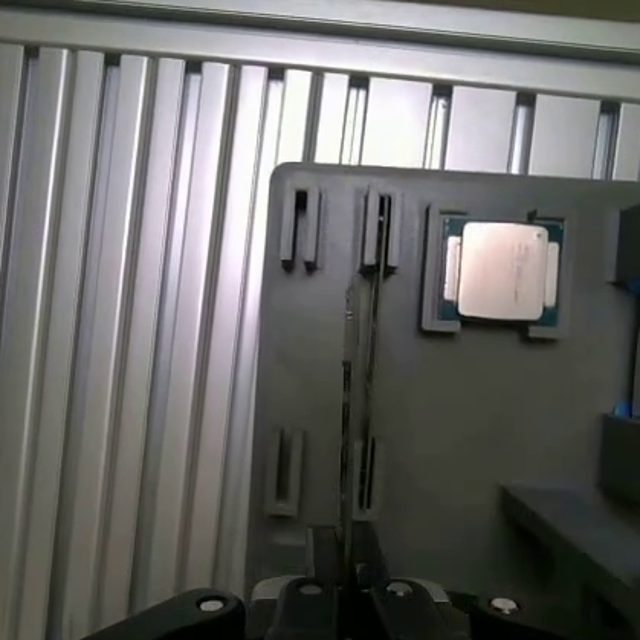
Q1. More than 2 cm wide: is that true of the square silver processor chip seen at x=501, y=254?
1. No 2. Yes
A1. 2

